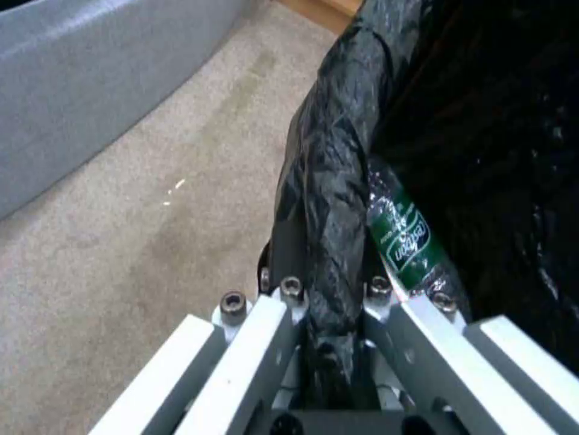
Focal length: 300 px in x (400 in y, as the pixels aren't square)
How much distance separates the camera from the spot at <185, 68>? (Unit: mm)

597 mm

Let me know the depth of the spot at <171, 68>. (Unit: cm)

55.4 cm

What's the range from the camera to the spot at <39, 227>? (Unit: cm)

42.0 cm

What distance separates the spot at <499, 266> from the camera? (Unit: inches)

8.5 in

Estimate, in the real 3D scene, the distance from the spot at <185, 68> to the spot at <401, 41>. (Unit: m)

0.559 m

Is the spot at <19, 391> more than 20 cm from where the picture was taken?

yes

